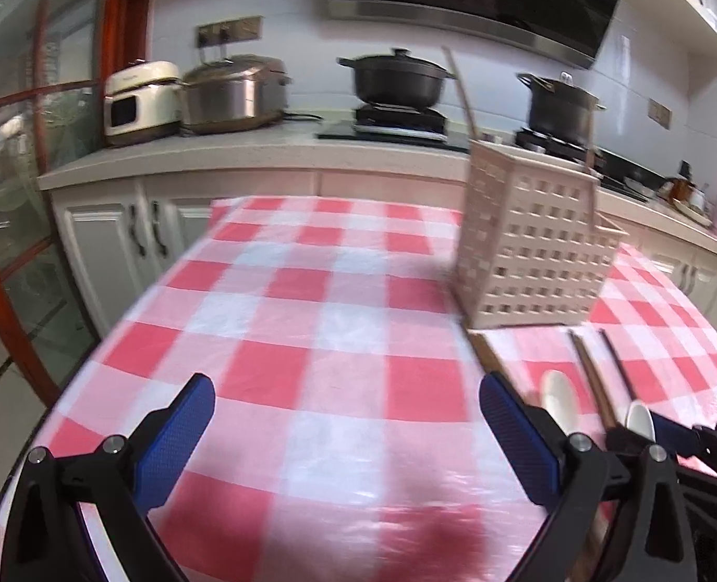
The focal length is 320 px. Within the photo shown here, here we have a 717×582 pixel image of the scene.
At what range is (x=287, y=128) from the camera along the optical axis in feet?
2.245

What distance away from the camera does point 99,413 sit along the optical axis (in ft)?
0.522

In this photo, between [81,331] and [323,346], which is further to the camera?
[81,331]

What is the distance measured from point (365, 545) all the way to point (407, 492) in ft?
0.127

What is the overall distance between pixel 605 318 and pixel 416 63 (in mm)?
621

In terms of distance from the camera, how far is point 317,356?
0.761 feet

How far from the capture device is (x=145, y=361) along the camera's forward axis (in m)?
0.207

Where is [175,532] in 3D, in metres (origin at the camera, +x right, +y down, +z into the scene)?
(-0.093, 0.127, 0.111)

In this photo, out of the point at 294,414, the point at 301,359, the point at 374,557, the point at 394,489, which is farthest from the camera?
the point at 301,359

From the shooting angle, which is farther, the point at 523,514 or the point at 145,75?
the point at 145,75

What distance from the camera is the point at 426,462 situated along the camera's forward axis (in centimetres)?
16.5

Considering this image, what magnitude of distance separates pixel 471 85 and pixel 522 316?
0.969 metres

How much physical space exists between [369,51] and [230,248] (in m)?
0.885

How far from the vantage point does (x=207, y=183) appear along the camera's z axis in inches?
20.86

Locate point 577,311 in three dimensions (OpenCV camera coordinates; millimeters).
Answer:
(214, 21, 262)

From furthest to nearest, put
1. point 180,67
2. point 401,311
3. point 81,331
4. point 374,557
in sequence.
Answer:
point 81,331 → point 180,67 → point 401,311 → point 374,557

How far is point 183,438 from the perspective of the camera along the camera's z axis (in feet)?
0.268

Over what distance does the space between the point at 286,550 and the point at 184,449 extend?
8.8cm

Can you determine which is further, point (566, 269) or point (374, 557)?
point (566, 269)

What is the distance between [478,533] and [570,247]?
0.218m

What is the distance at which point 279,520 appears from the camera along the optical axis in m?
0.130

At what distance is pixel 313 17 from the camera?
76.6cm

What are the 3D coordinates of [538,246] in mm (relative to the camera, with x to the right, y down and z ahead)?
(139, -34, 220)
